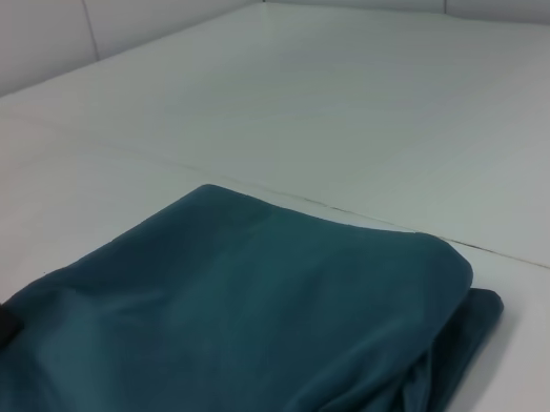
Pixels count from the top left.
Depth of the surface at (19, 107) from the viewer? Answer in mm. 871 millimeters
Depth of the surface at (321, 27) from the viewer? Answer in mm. 1052 millimeters
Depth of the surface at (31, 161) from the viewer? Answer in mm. 702 millimeters
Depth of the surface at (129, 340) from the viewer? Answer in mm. 408 millimeters
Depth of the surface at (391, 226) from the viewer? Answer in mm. 499 millimeters
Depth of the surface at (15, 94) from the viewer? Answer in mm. 927 millimeters
